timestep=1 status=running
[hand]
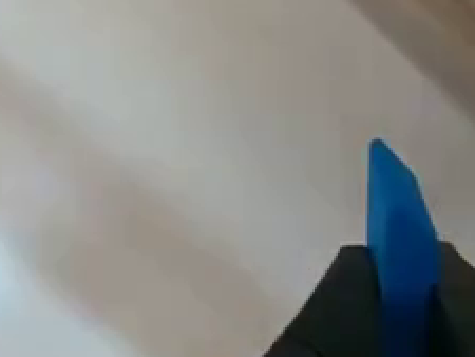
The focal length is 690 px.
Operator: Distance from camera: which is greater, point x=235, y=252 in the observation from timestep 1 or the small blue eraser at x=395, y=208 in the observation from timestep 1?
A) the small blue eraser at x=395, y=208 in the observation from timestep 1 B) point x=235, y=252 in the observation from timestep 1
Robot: B)
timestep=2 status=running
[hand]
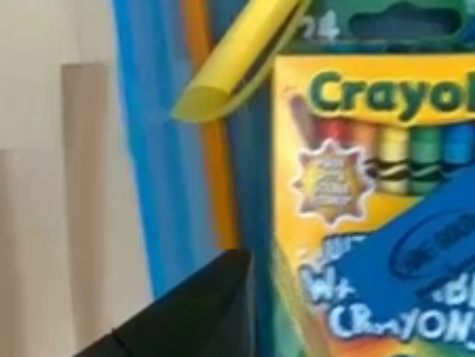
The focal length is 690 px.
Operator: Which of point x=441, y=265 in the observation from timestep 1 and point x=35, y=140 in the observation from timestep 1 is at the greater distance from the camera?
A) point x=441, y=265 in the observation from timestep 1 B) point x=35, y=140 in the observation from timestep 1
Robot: B)
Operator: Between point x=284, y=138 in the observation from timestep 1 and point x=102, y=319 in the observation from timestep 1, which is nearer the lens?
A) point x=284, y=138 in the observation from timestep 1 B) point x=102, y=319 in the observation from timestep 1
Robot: A)
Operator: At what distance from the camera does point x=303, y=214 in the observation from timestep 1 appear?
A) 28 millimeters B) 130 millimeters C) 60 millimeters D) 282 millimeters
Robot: B)
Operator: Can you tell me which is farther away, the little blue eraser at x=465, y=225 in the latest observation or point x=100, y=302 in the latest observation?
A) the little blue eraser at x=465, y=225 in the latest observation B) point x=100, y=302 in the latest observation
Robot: B)
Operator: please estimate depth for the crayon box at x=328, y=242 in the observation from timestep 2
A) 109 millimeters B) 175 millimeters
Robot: B)
